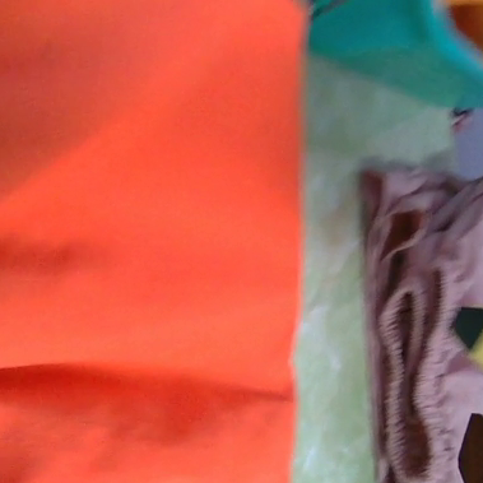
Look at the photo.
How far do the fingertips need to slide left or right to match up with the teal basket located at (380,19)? In the left-right direction, the teal basket is displaced from the claw by 9.6 cm to the right.
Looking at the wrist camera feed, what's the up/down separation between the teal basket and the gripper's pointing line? In the wrist view, the vertical jog that puts the tool tip in line with the teal basket is 4.7 cm up.
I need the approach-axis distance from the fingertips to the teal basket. Looking down the gripper's axis, the fingertips are behind the teal basket by 26.4 cm.
